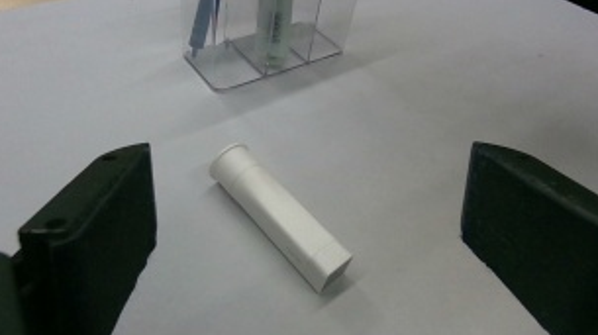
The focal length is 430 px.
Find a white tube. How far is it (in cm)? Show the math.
Position in the image: (283, 218)
Endpoints: (218, 156), (336, 276)
Apparent span = sqrt((336 - 218)^2 + (276 - 156)^2) = 168 px
Real span: about 8.9 cm
Depth = focal length * real span / apparent span = 430 * 8.9 / 168 = 22.8 cm
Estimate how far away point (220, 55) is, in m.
0.288
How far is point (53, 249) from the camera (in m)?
0.061
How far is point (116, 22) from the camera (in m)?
0.365
